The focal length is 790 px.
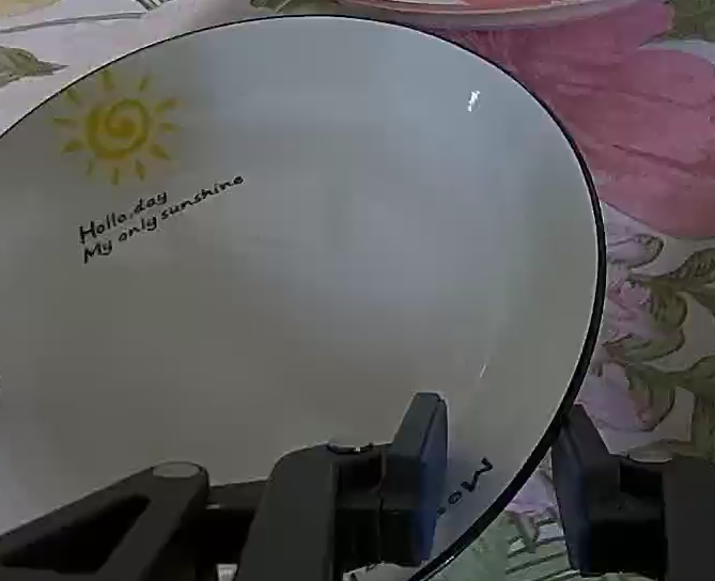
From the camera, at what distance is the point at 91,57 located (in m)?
0.331

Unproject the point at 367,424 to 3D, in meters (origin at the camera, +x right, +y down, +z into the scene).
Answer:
(0.002, 0.030, 0.179)

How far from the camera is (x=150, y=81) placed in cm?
24.8

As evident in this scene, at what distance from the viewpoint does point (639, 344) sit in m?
0.192

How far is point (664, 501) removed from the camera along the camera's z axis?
3.24 inches

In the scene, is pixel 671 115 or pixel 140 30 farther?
pixel 140 30

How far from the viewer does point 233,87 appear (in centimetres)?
24.5

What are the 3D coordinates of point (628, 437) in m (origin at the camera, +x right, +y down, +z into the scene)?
(0.063, 0.035, 0.178)

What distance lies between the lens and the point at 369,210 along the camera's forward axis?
8.77 inches

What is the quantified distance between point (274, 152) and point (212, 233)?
0.101 feet

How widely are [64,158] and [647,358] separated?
0.604 ft

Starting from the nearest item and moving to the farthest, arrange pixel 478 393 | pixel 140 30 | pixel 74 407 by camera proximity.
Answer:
1. pixel 478 393
2. pixel 74 407
3. pixel 140 30

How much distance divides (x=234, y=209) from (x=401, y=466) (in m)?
0.149

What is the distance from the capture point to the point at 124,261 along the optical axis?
0.234 m

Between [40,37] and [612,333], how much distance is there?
302 mm

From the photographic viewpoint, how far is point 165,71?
0.248 m

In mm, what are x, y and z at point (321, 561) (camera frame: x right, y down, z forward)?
(-4, 26, 74)

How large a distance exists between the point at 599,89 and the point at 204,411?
163mm

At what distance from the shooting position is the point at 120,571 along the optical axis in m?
0.072

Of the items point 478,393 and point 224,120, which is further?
point 224,120

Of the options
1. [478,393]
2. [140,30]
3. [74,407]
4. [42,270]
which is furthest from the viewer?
[140,30]

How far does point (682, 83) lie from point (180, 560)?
0.762 feet

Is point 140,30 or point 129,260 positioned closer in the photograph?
point 129,260
